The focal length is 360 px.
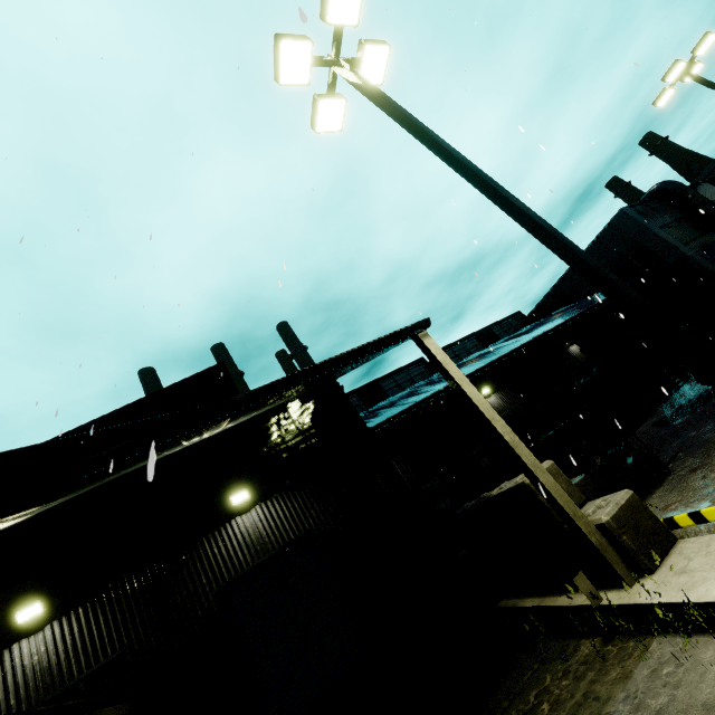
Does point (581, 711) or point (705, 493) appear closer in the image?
point (581, 711)

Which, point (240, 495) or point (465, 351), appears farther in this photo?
point (465, 351)

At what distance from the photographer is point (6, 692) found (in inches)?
299

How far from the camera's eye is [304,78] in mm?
6746

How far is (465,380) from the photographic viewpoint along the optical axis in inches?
286

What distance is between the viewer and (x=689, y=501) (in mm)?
6609

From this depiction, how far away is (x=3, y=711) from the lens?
7453 millimetres

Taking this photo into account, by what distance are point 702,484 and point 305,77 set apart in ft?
35.6

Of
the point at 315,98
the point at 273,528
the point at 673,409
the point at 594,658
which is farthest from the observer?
the point at 673,409

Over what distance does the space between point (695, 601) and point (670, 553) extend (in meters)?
1.49

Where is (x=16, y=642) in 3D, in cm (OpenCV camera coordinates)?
(-768, 642, 805)

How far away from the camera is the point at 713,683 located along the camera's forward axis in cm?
380

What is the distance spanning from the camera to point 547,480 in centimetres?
632

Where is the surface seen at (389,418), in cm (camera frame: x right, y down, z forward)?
(116, 222, 1305)

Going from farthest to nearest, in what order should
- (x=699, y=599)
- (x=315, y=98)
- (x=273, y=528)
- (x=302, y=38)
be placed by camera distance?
(x=273, y=528) > (x=315, y=98) > (x=302, y=38) > (x=699, y=599)

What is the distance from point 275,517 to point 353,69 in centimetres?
1106

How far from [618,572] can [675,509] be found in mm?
2146

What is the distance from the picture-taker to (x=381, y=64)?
734cm

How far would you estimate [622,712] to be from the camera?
428cm

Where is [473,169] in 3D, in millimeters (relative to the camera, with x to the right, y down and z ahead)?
(1689, -2750, 5223)

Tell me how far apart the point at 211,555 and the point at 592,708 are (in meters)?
8.69

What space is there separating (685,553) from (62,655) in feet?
41.1

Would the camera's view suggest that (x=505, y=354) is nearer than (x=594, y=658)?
No
